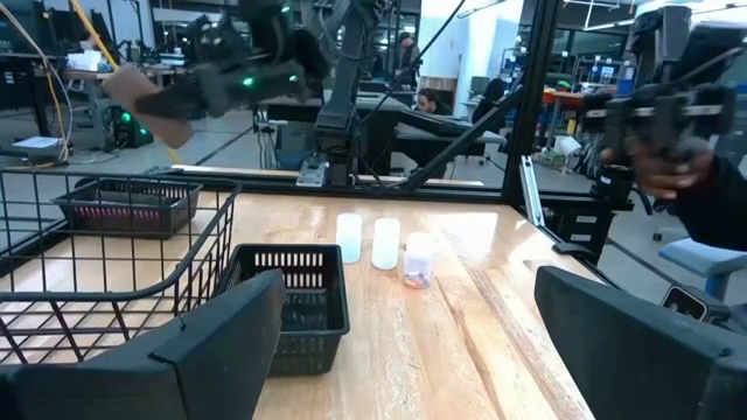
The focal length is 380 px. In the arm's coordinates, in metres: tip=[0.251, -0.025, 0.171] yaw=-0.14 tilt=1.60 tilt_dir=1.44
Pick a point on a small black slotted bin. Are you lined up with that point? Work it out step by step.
Small black slotted bin: at (309, 263)
Going straight down, the gripper lands: below the image
Offset right in the image ≈ -0.077 m
Offset up in the image ≈ 0.284 m
Image right, in the arm's axes = (cos(yaw), sin(yaw)) = (cos(-0.14), sin(-0.14)) = (0.990, -0.140)
Image up, in the arm's axes = (-sin(yaw), cos(yaw)) = (0.140, 0.990)
Move = offset right × image right + offset up × image up = -0.077 × (0.990, -0.140) + 0.284 × (0.140, 0.990) = (-0.036, 0.292) m
New position = tip + move = (0.251, -0.025) + (-0.036, 0.292) = (0.215, 0.267) m
Distance to move = √((-0.036)² + 0.292²) = 0.294 m
Lined up (within 0.02 m)? 0.294 ≥ 0.02, so no
